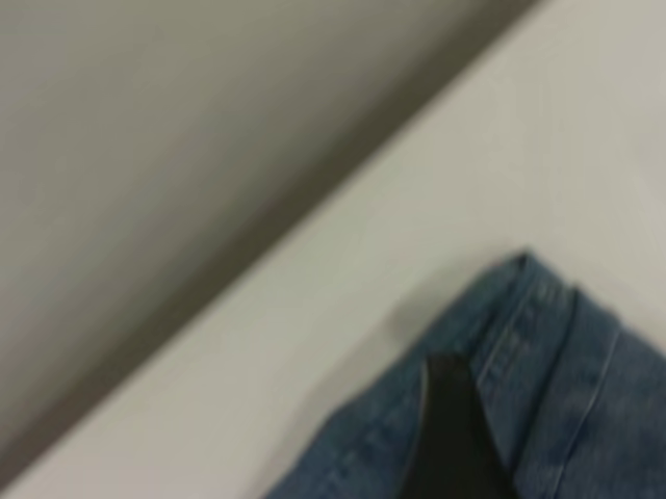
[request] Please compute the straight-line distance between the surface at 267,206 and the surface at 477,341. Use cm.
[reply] Around 18.1 cm
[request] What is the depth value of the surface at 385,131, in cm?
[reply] Around 45.2 cm
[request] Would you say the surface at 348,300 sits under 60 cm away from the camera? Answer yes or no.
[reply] Yes
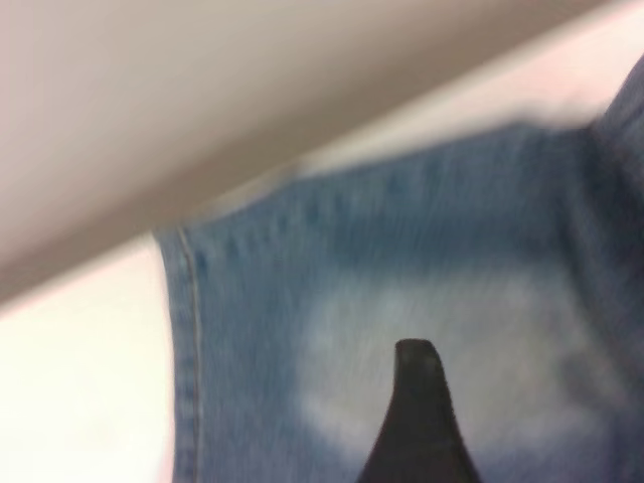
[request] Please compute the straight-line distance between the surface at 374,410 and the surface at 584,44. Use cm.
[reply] Around 24.0 cm
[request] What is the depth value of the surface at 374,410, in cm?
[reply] Around 34.4 cm
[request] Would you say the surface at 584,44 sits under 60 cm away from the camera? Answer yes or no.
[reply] Yes
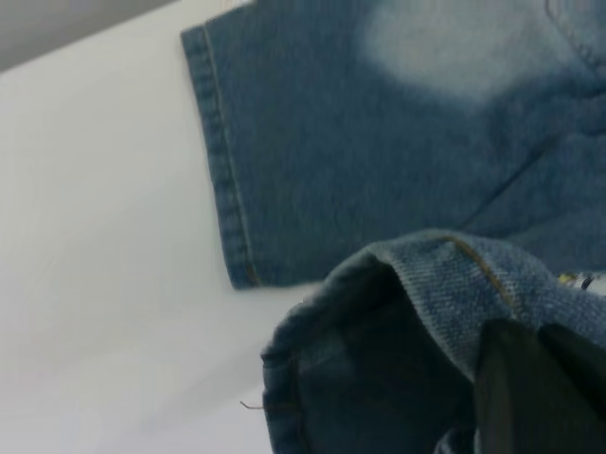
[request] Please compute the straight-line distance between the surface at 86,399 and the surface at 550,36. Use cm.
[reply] Around 36.6 cm
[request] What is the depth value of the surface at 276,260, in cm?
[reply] Around 34.6 cm
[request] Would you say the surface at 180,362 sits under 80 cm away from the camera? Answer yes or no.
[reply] Yes
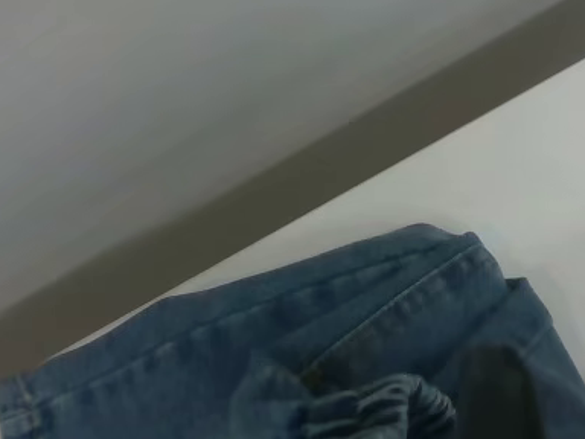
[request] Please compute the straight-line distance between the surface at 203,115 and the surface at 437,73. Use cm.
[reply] Around 13.7 cm
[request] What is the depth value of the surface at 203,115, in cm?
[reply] Around 48.4 cm
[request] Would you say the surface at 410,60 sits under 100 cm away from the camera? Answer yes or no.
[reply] Yes
